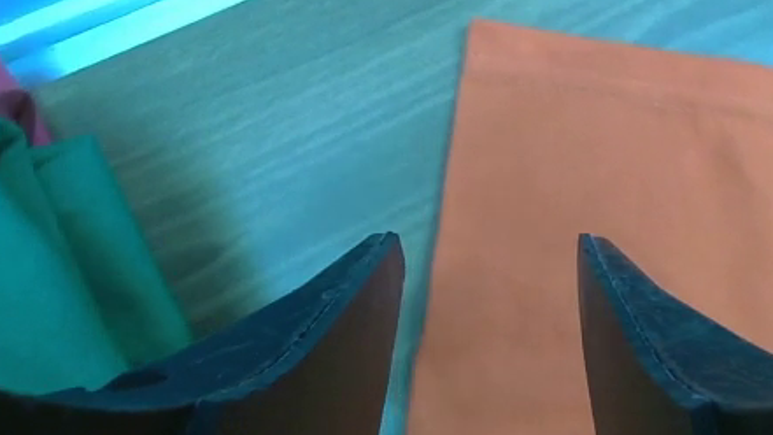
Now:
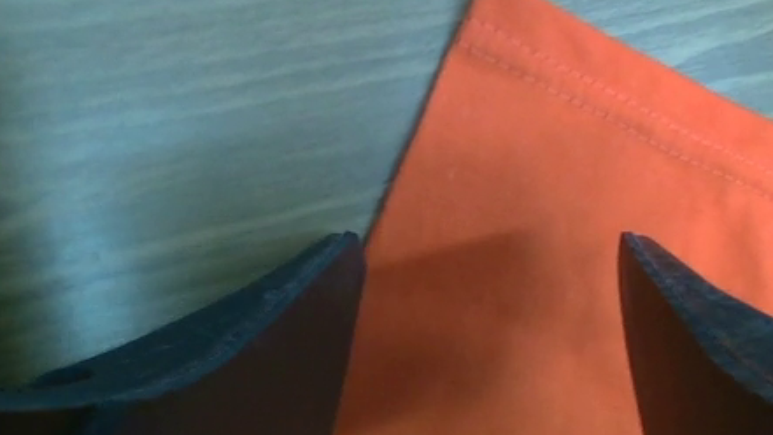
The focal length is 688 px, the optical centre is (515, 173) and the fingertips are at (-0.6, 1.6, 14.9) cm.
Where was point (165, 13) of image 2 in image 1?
[280, 108]
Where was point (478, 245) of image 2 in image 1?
[515, 203]
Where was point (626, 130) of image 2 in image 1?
[604, 98]
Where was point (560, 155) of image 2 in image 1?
[557, 128]
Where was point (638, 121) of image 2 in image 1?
[612, 89]
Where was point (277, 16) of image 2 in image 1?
[346, 90]
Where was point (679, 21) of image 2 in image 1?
[630, 7]
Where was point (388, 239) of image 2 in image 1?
[449, 216]
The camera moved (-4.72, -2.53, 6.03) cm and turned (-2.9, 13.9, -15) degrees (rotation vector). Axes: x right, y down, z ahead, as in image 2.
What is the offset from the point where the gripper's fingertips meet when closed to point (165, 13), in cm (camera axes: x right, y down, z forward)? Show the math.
Match in image 1: (280, 108)
Lens distortion: small
With the camera's turn undone = (280, 108) rotated by (2.9, -13.9, 15) degrees = (106, -27)
Parallax in x = 106 − 165 = -59 px
Pixels from centre = 106 − 515 = -409 px
Depth = (focal length × move right − pixels from centre × move ahead) ÷ parallax = (688 × (-4.72) − (-409) × 6.03) ÷ (-59) = (-3247.36 − (-2466.27)) ÷ (-59) = -781.09 ÷ (-59) = 13.2 cm
Right of the camera = (x − centre x) × depth ÷ focal length = (165 − 515) × 13.2 ÷ 688 = -6.7 cm
Down from the camera = (y − centre y) × depth ÷ focal length = (13 − 173) × 13.2 ÷ 688 = -3.1 cm
From the fingertips = (right, down, depth) − fingertips = (-6.7, -3.1, 13.2) − (-0.6, 1.6, 14.9) = (-6.1, -4.7, -1.7) cm
Between the fingers? no
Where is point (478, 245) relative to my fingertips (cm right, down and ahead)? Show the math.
Match in image 1: (515, 203)
Lens distortion: small
With the camera's turn undone = (515, 203) rotated by (2.9, -13.9, 15) degrees = (343, 145)
Parallax in x = 343 − 478 = -135 px
Pixels from centre = 343 − 515 = -172 px
Depth = (focal length × move right − pixels from centre × move ahead) ÷ parallax = (688 × (-4.72) − (-172) × 6.03) ÷ (-135) = (-3247.36 − (-1037.16)) ÷ (-135) = -2210.2 ÷ (-135) = 16.4 cm
Right of the camera = (x − centre x) × depth ÷ focal length = (478 − 515) × 16.4 ÷ 688 = -0.9 cm
Down from the camera = (y − centre y) × depth ÷ focal length = (245 − 173) × 16.4 ÷ 688 = 1.7 cm
From the fingertips = (right, down, depth) − fingertips = (-0.9, 1.7, 16.4) − (-0.6, 1.6, 14.9) = (-0.3, 0.1, 1.5) cm
Between the fingers? maybe
